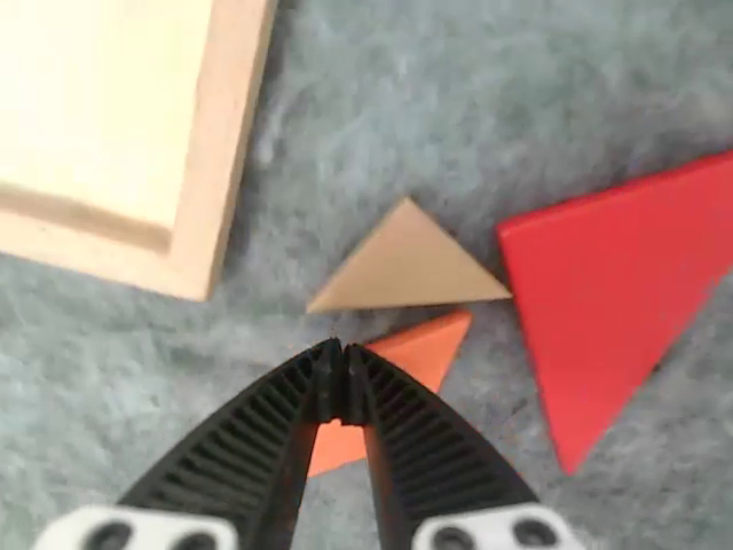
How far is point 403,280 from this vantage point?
4.66 inches

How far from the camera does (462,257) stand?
11.6 centimetres

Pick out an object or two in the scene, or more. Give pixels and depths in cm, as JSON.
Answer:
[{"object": "tan triangle", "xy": [407, 272], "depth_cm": 11.8}, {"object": "red triangle", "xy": [613, 303], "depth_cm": 11.8}]

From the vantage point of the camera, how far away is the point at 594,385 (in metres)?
0.126

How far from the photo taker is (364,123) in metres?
0.113

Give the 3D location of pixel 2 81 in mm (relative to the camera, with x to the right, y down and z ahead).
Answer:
(-80, -42, 110)

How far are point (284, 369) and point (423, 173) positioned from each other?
5.3 cm

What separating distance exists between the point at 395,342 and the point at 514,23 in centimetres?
7.5

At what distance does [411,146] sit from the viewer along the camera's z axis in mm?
116

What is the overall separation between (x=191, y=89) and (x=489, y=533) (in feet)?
0.331

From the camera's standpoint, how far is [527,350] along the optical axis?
0.428 ft

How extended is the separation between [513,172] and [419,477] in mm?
69

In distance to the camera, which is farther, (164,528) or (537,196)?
(537,196)

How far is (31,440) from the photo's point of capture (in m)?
0.143

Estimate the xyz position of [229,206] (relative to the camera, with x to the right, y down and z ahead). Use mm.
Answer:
(-33, -15, 114)

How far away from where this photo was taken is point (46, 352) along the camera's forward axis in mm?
133
